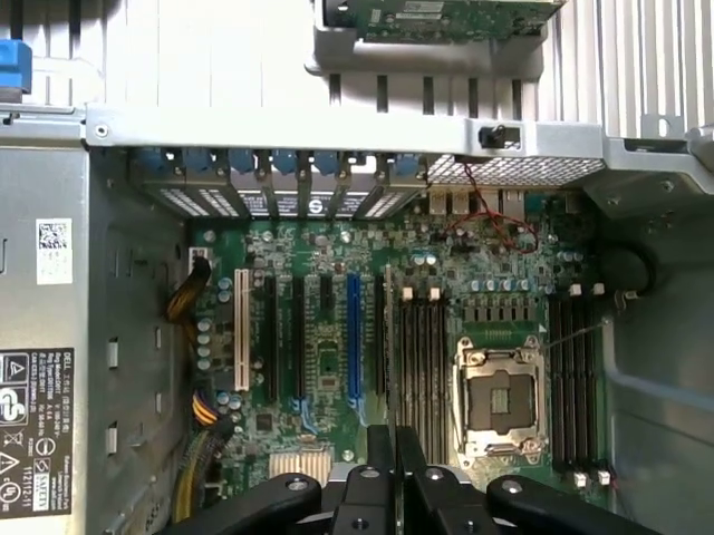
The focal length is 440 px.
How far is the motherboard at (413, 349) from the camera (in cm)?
34.6
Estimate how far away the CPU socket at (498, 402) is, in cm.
34.3
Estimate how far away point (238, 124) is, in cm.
17.8
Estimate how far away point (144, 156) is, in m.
0.20
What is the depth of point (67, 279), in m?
0.17
